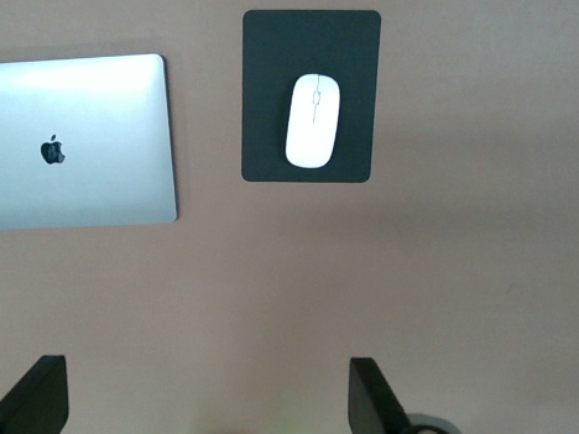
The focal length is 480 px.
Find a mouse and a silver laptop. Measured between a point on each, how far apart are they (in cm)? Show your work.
Mouse: at (317, 95), depth ~ 56.8 cm
Silver laptop: at (48, 145), depth ~ 60.7 cm
Offset across the image ~ 33.8 cm
Depth offset = 60.7 - 56.8 = 3.9 cm
Distance = sqrt(offset across the image**2 + depth offset**2) = sqrt(33.8**2 + 3.9**2) = 34.0 cm
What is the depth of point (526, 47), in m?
0.574
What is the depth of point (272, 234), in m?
0.640
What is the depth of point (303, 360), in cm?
68.6
